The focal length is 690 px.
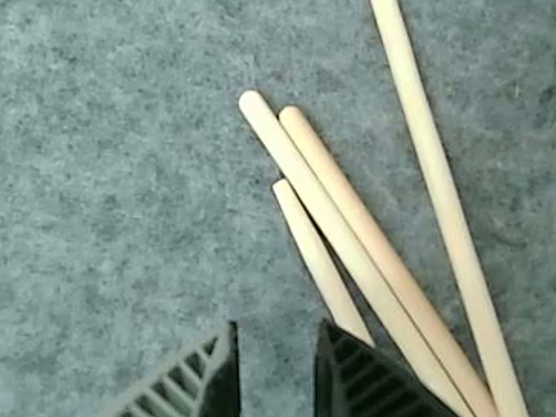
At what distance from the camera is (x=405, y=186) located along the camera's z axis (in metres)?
0.162

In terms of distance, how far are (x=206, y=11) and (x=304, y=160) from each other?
44 mm

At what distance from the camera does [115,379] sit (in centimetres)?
15.4

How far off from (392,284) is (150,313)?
55 millimetres

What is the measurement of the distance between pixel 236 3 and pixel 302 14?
0.016 meters

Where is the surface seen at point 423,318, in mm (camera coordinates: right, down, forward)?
(33, 25, 153)

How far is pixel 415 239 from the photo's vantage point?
0.159 metres

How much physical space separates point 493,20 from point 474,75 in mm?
15

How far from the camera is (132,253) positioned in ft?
0.525

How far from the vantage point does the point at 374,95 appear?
16.6cm

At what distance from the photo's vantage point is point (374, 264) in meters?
0.156

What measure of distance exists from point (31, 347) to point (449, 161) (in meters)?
0.105

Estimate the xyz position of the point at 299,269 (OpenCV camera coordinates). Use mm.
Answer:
(5, 14, 158)

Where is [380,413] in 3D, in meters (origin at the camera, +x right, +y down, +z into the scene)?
(0.015, 0.030, 0.100)

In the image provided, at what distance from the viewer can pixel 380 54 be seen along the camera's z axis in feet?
0.552

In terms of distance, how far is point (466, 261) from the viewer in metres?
0.157

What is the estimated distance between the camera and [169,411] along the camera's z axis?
10.5 centimetres

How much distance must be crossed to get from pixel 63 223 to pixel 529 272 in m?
0.108
